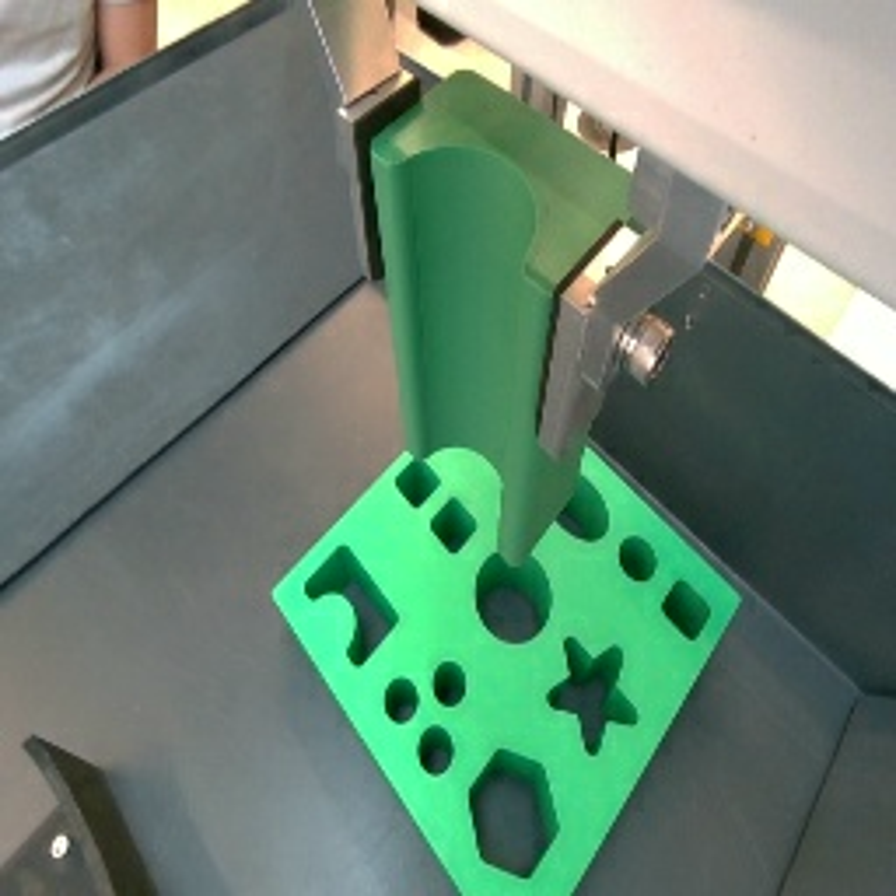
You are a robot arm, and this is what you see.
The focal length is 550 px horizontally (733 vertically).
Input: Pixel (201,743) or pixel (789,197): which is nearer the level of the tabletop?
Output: pixel (201,743)
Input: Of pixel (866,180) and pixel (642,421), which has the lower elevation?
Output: pixel (642,421)
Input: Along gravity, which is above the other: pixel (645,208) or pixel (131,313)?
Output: pixel (645,208)
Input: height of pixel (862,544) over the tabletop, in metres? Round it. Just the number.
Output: 0.08
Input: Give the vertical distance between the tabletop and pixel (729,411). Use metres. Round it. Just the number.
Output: 0.10
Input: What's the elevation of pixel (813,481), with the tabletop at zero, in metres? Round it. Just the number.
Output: 0.10
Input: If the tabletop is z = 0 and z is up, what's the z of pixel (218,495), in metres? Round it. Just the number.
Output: 0.00
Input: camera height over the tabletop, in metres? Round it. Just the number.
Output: 0.40
